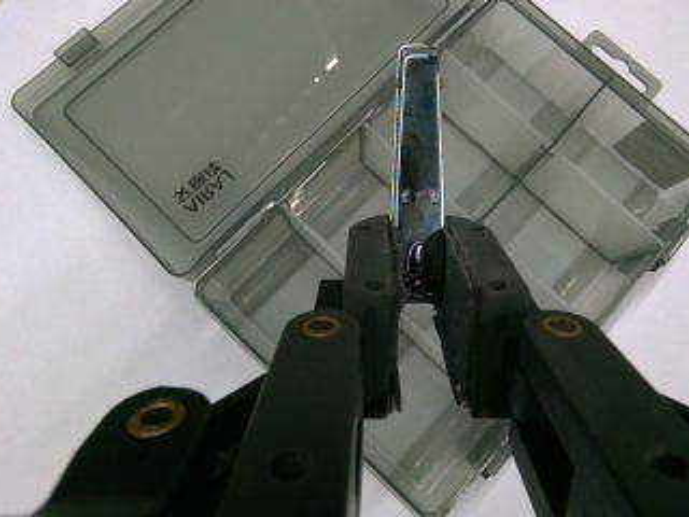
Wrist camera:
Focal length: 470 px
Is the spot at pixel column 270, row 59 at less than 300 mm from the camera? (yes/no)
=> Yes.
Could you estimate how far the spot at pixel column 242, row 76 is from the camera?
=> 234 mm.
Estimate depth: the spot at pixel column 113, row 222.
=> 232 mm.
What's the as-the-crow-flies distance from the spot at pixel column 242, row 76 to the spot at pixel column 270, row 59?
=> 17 mm.
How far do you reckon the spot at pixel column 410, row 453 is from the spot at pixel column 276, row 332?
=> 82 mm.
